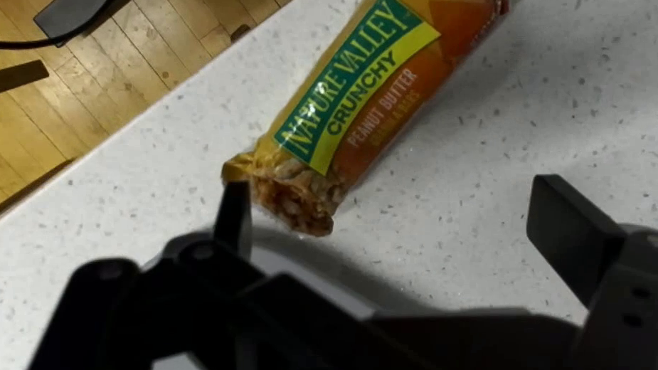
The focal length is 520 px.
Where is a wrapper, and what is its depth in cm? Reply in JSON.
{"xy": [434, 1], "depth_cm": 17.6}
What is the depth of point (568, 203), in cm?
13.5
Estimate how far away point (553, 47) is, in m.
0.205
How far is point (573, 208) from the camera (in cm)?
13.2
